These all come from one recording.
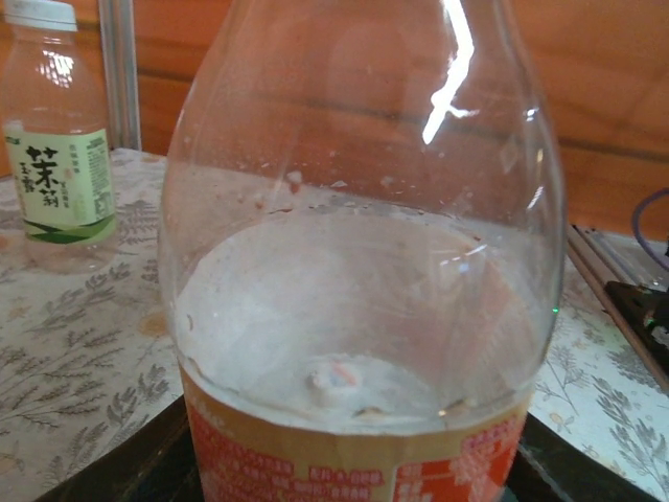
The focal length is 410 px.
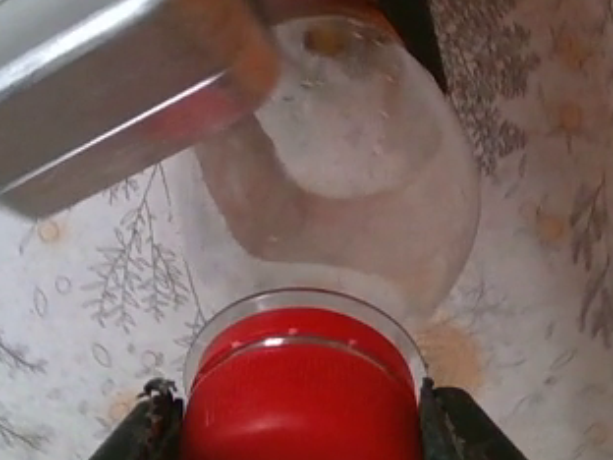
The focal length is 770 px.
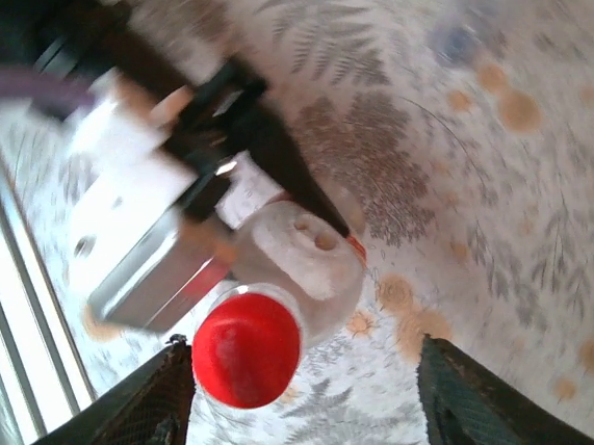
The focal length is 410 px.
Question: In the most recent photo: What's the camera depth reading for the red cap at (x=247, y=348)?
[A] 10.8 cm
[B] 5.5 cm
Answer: [A]

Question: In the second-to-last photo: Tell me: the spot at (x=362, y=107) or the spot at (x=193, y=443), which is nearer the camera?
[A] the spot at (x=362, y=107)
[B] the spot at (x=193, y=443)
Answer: [B]

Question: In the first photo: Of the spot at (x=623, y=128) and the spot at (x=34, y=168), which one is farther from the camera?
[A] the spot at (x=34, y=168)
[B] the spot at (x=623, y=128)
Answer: [B]

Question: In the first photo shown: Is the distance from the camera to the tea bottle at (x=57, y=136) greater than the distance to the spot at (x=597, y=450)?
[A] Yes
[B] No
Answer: [A]

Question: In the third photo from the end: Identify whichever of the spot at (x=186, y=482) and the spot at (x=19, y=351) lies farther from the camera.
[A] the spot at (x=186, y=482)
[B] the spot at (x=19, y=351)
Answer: [B]

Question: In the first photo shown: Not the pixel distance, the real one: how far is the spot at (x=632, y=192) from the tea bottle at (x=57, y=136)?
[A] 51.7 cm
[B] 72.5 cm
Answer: [B]

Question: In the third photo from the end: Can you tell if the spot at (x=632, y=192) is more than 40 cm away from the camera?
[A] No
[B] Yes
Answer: [B]

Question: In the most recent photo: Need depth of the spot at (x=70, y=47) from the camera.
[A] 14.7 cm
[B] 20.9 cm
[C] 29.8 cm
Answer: [A]

